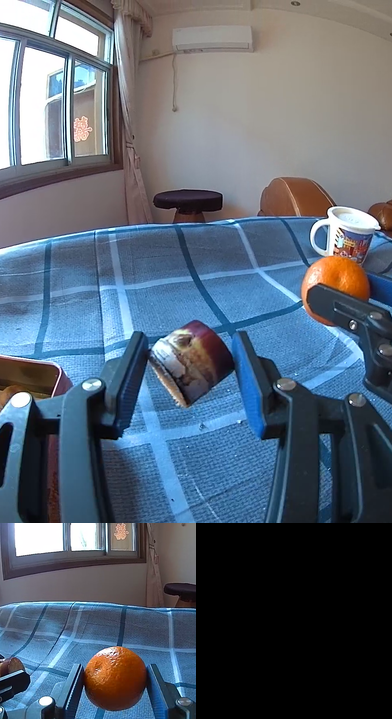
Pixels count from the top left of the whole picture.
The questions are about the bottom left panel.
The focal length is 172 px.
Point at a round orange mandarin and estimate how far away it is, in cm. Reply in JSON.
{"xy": [115, 678], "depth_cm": 10.0}
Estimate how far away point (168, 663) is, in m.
0.287
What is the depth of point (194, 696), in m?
0.206
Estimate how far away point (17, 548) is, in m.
1.079
